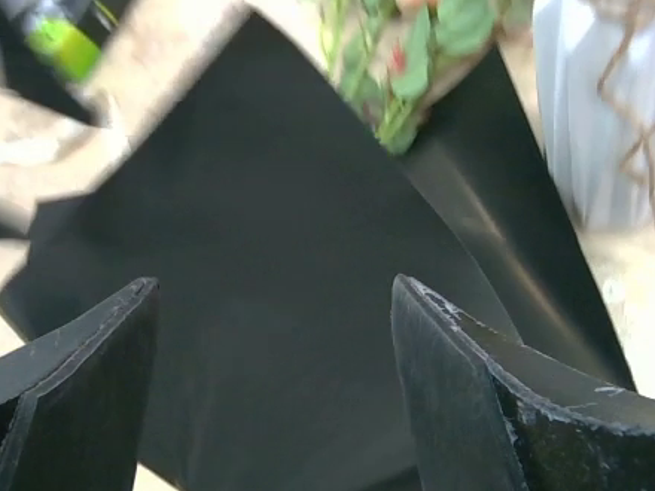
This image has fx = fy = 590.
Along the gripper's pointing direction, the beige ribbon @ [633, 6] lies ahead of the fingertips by 10.5 centimetres.
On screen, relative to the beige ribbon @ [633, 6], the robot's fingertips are lower.
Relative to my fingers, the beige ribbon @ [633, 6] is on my right.
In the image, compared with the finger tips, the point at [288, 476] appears lower.
